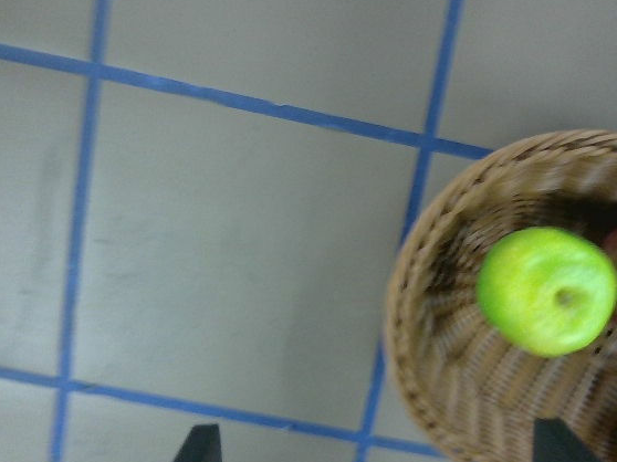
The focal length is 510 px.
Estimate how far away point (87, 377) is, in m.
0.397
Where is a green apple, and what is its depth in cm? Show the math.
Pixel: (548, 284)
Edges: (518, 345), (574, 234)
Apparent size = √((574 − 518)² + (345 − 234)²) = 124 px
Real size ≈ 7.5 cm
Depth = focal length × real size / apparent size = 510 × 7.5 / 124 = 30.8 cm
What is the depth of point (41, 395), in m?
0.399
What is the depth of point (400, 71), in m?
0.359
